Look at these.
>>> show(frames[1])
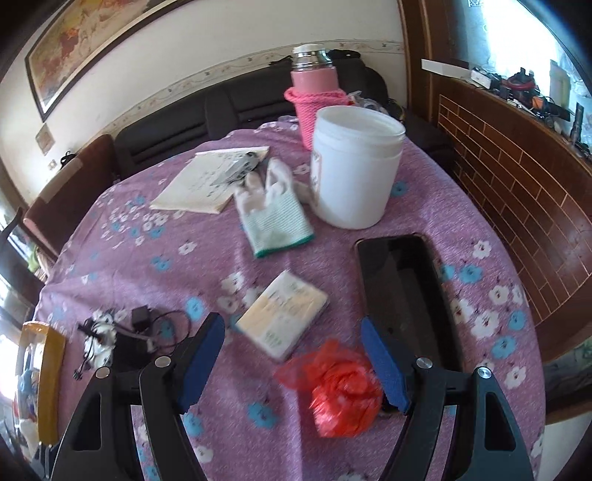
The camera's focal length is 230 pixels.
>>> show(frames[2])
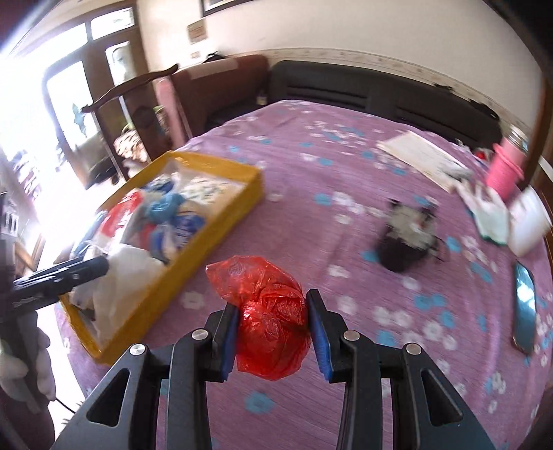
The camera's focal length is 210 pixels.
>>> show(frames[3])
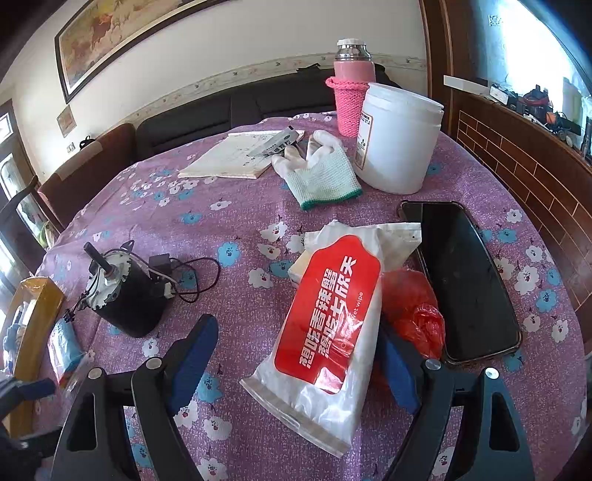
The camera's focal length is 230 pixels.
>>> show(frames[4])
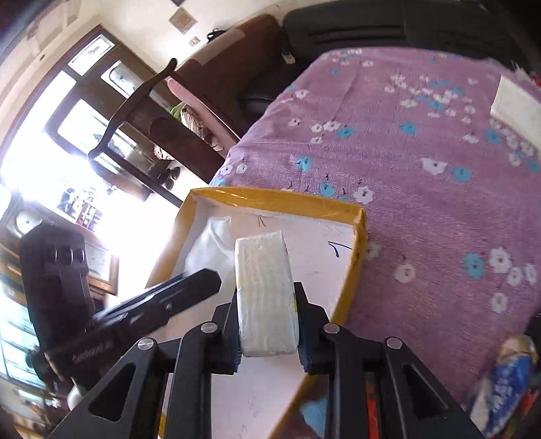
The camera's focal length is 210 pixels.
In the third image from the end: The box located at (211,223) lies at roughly twenty-three centimetres from the camera.
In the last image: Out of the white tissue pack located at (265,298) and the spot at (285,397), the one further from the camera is the spot at (285,397).
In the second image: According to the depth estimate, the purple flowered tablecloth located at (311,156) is thirty-six centimetres from the camera.
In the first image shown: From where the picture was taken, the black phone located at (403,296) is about seventeen centimetres away.
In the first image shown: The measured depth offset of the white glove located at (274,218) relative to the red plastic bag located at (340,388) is eleven centimetres.
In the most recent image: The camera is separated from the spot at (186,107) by one hundred fourteen centimetres.
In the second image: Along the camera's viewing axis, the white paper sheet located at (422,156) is thirty-seven centimetres out.
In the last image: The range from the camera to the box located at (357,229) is fourteen centimetres.
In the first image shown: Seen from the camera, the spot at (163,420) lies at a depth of four centimetres.
